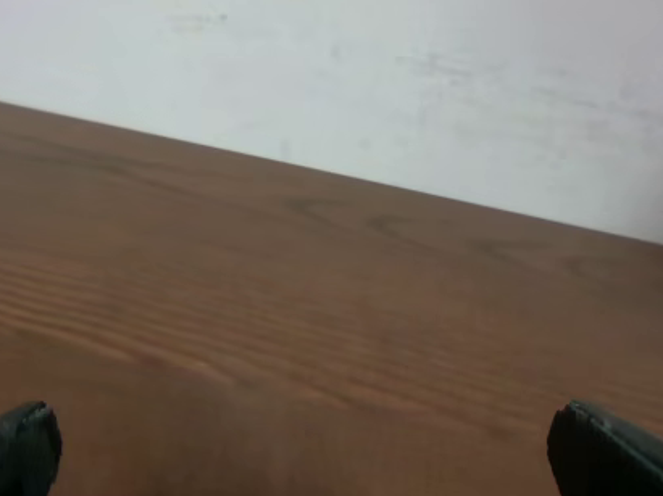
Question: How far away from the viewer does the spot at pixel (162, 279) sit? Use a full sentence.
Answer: The depth of the spot at pixel (162, 279) is 38.9 centimeters.

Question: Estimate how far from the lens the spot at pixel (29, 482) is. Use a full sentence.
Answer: The z-distance from the camera to the spot at pixel (29, 482) is 8.4 centimeters.

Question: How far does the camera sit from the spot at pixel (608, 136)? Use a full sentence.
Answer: The distance between the lens and the spot at pixel (608, 136) is 57.7 centimeters.

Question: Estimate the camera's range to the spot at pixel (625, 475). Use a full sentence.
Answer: In this image, the depth of the spot at pixel (625, 475) is roughly 7.8 centimeters.

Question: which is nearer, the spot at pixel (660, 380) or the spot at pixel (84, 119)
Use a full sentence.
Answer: Of the spot at pixel (660, 380) and the spot at pixel (84, 119), the lower depth value goes to the spot at pixel (660, 380).

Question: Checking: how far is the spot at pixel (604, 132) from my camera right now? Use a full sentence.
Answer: The range from the camera to the spot at pixel (604, 132) is 57.5 centimeters.

